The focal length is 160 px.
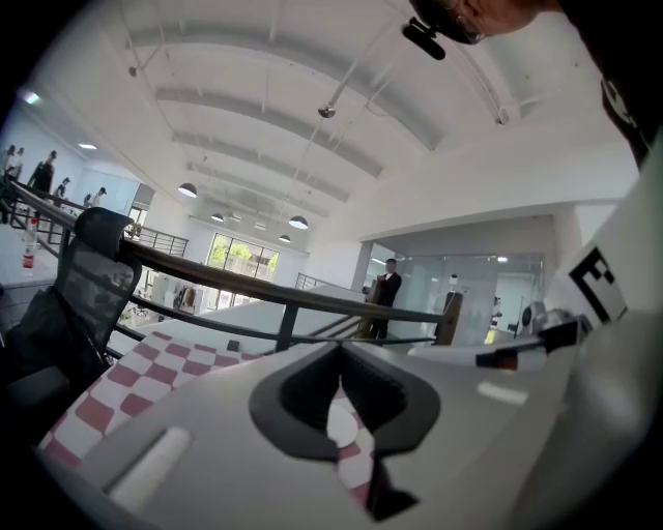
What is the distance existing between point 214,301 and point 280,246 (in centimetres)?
317.5

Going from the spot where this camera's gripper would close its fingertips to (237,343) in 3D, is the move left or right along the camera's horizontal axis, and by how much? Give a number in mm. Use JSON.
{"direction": "left", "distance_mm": 1238}

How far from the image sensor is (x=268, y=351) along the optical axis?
72.94 inches

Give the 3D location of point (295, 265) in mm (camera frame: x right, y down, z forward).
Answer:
(-1451, 13, 5667)

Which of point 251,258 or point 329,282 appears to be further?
point 251,258

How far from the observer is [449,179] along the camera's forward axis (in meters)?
1.671

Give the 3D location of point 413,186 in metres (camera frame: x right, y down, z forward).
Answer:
(1.299, -1.298, 2.269)

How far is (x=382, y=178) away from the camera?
123.41 inches

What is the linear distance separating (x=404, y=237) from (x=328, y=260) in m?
2.478

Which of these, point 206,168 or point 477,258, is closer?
point 477,258

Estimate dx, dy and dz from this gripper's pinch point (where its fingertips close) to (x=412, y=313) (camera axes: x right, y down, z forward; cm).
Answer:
(56.8, 30.3, 95.5)

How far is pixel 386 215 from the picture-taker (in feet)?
9.144

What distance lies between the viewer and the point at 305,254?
5.885 meters

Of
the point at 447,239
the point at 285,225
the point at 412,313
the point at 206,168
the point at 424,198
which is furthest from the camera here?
the point at 285,225

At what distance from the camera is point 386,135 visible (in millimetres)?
2204

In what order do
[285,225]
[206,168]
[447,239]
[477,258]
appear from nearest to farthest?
[447,239], [477,258], [206,168], [285,225]

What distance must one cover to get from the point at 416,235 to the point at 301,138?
301.2 centimetres

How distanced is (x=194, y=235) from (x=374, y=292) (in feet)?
20.627

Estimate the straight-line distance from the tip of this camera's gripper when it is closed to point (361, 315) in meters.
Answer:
0.782

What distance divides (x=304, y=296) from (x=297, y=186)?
171.83 inches

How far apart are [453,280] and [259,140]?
4.448 m

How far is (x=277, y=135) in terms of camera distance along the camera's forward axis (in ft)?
8.630

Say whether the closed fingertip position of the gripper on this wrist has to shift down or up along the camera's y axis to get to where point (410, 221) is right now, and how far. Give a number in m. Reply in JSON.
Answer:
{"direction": "up", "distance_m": 0.735}

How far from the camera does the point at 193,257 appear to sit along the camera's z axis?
449.6 cm

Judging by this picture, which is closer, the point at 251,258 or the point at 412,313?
the point at 412,313

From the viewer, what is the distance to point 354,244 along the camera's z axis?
3.928m

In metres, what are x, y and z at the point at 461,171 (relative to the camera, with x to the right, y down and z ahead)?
(1.622, -1.209, 1.502)
